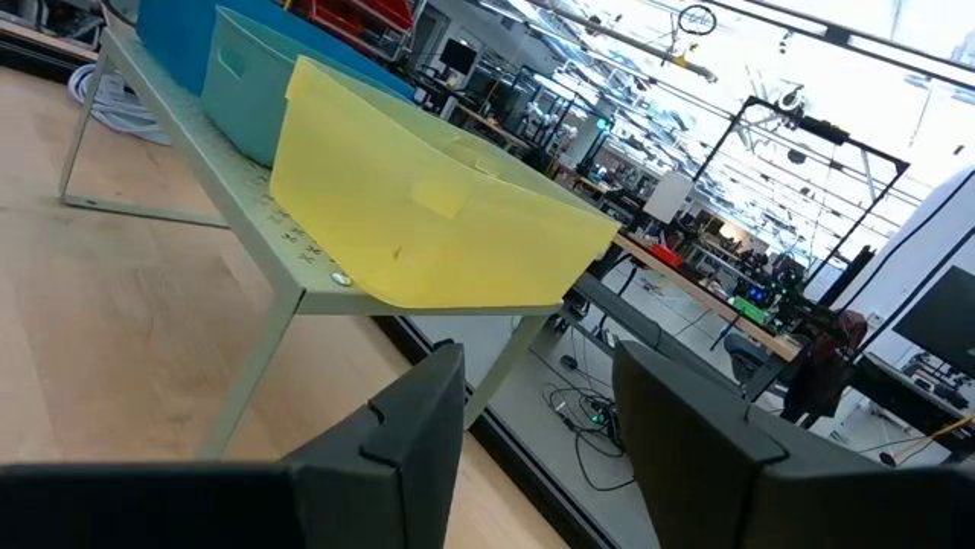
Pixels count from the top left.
- The direction from the yellow bin at (448,227) to the teal bin at (255,54) in the image: down or up?
- Up
- in this photo, which way does the yellow bin at (448,227) have to slide to end up at the teal bin at (255,54): right or left?
- Left
- gripper goes 8 centimeters forward, fingertips short of the teal bin at (255,54)? Write 1 for yes and 0 for no.
- 1
